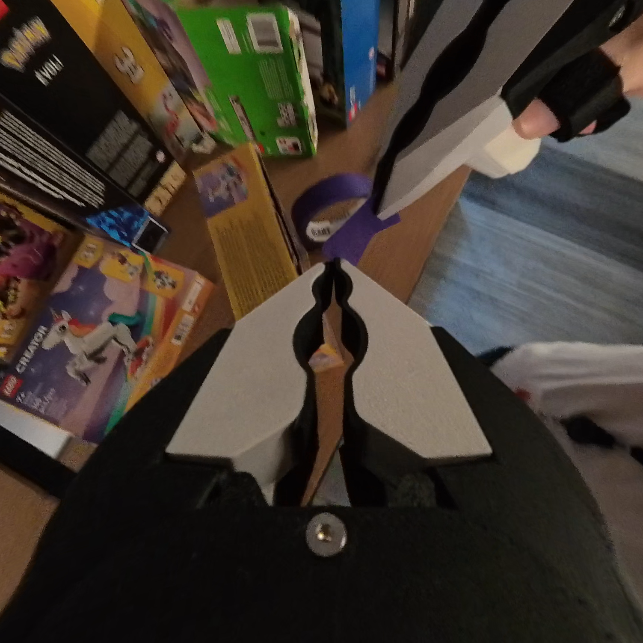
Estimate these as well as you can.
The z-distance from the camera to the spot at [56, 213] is 33cm.
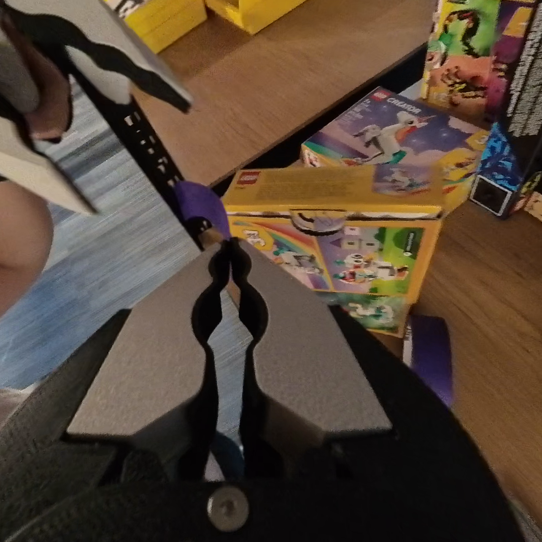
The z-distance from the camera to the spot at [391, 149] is 43cm.
